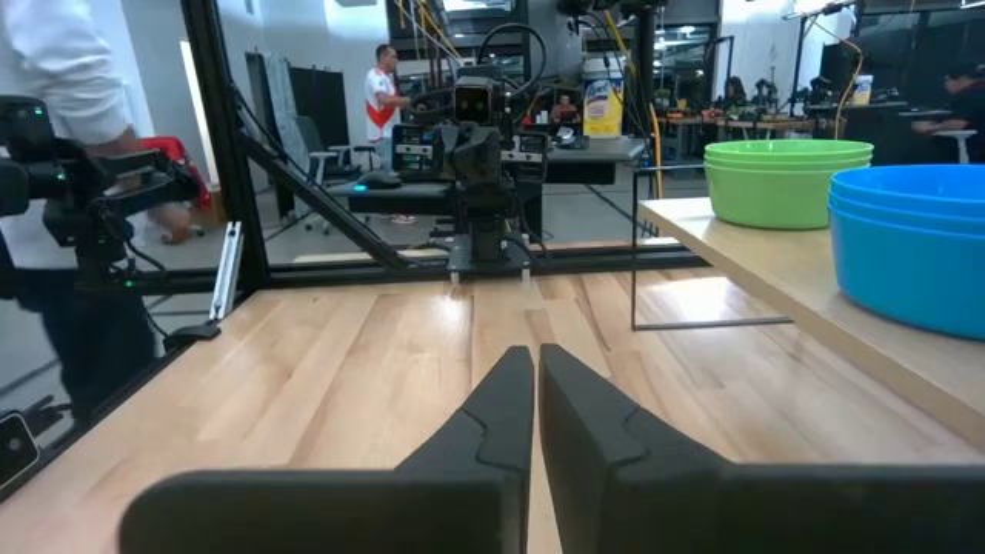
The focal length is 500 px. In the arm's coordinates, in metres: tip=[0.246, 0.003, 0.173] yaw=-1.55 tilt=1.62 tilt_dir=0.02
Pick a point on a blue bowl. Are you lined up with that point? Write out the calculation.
Blue bowl: pixel (908, 270)
Going straight down, the gripper lands: below the image
Offset right in the image ≈ 0.168 m
Offset up in the image ≈ 0.104 m
Image right, in the arm's axes = (cos(yaw), sin(yaw)) = (cos(-1.55), sin(-1.55)) = (0.021, -1.000)
Image up, in the arm's axes = (-sin(yaw), cos(yaw)) = (1.000, 0.021)
Move = offset right × image right + offset up × image up = 0.168 × (0.021, -1.000) + 0.104 × (1.000, 0.021) = (0.108, -0.166) m
Goal = tip + move = (0.246, 0.003) + (0.108, -0.166) = (0.354, -0.163) m
Length of the move = √(0.108² + (-0.166)²) = 0.198 m
Lined up (within 0.02 m)? 0.198 ≥ 0.02, so no
